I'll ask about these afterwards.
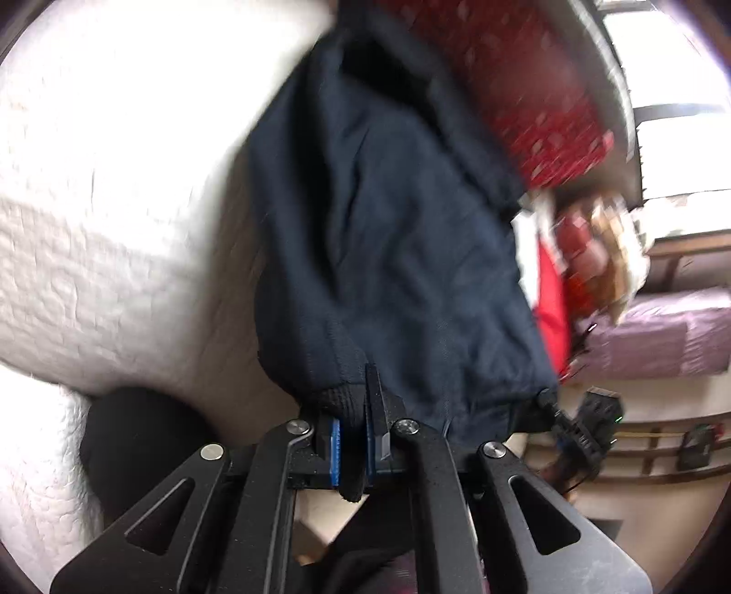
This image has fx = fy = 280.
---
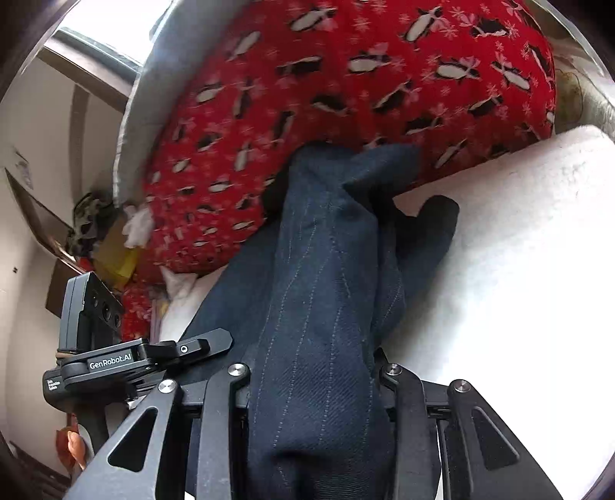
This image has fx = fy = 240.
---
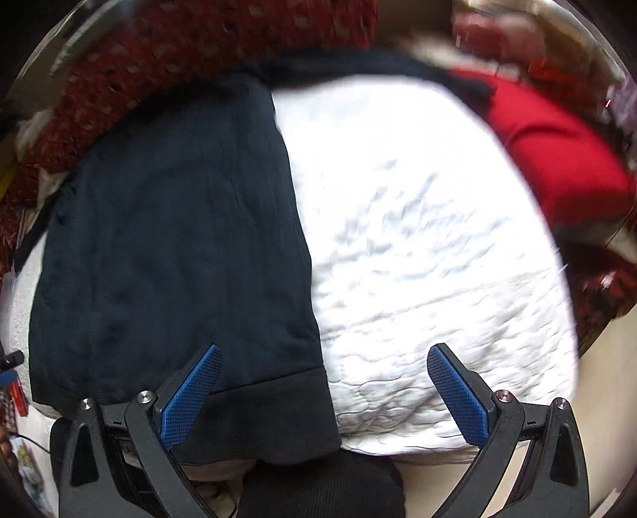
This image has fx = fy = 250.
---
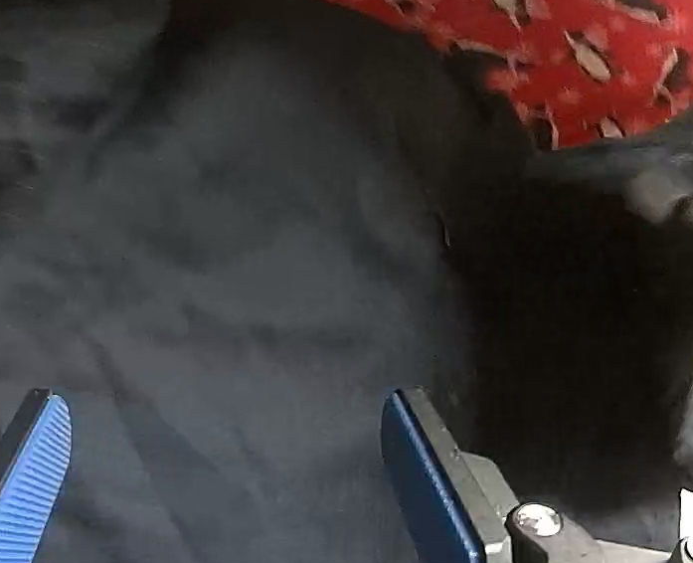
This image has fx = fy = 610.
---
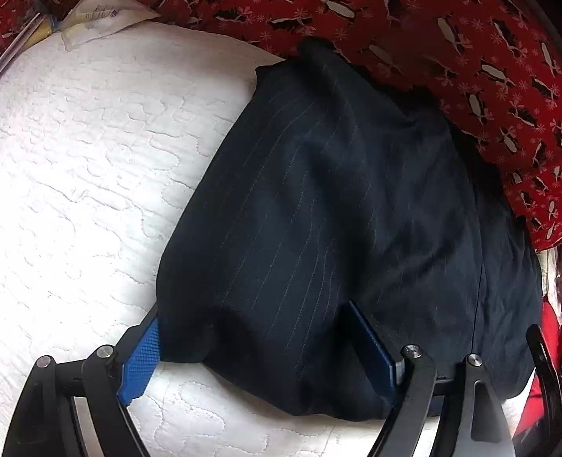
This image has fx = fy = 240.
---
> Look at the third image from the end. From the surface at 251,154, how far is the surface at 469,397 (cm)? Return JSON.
{"value_cm": 23.6}
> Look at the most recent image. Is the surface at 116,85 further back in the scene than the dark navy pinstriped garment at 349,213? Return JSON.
{"value": true}
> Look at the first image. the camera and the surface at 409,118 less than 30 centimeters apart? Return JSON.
{"value": true}
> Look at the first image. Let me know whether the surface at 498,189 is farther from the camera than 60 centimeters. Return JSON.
{"value": false}
